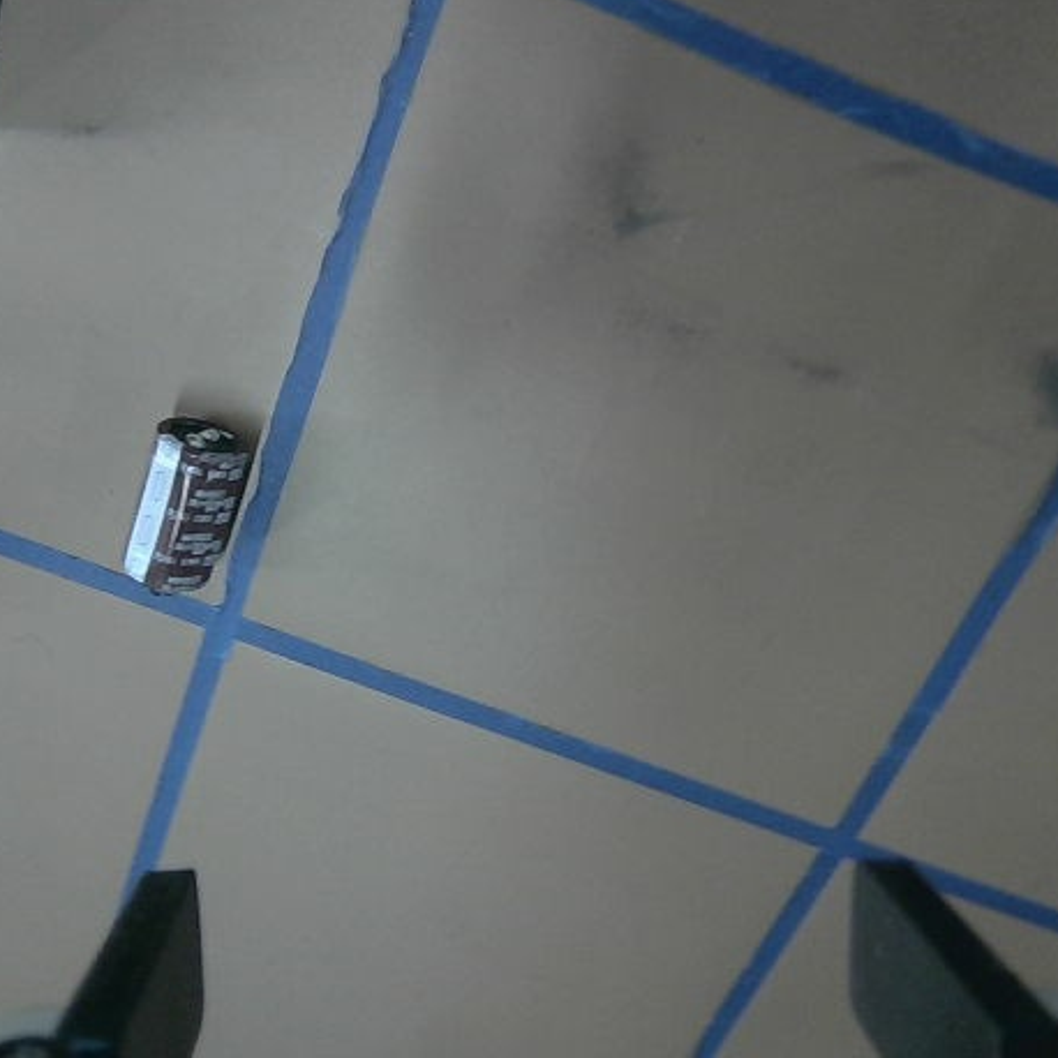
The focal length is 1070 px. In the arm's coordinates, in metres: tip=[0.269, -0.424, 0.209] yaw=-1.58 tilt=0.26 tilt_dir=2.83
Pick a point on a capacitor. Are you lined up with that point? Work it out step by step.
Capacitor: pixel (199, 458)
Going straight down, the gripper lands at: (518, 463)
Gap right in the picture ≈ -0.099 m
Gap up in the picture ≈ 0.009 m
Picture right, in the arm's axes = (cos(yaw), sin(yaw)) = (cos(-1.58), sin(-1.58)) = (-0.009, -1.000)
Picture up, in the arm's axes = (-sin(yaw), cos(yaw)) = (1.000, -0.009)
Move = gap right × picture right + gap up × picture up = -0.099 × (-0.009, -1.000) + 0.009 × (1.000, -0.009) = (0.010, 0.099) m
Goal = tip + move = (0.269, -0.424) + (0.010, 0.099) = (0.279, -0.325) m
Distance to move = √(0.010² + 0.099²) = 0.100 m
Lined up (within 0.02 m)? 0.100 ≥ 0.02, so no
